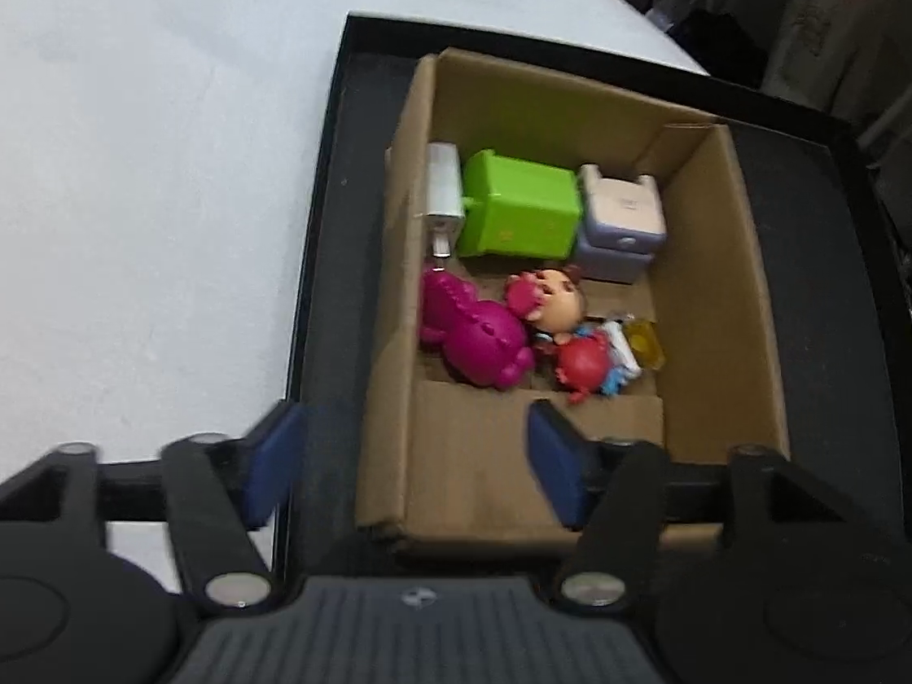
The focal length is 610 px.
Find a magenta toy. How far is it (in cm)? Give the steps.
Position in the image: (479, 336)
Endpoints: (446, 359), (492, 301)
Apparent size = √((492 - 446)² + (359 - 301)²) = 74 px
Physical size ≈ 3.4 cm
Distance = focal length × physical size / apparent size = 610 × 3.4 / 74 = 28.0 cm
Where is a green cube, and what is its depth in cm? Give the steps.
Position in the image: (519, 208)
Endpoints: (463, 202), (581, 211)
Apparent size = √((581 - 463)² + (211 - 202)²) = 118 px
Physical size ≈ 5.8 cm
Distance = focal length × physical size / apparent size = 610 × 5.8 / 118 = 30.0 cm
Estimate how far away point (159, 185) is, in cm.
31.7
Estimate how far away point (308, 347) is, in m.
0.292
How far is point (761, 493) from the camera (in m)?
0.076
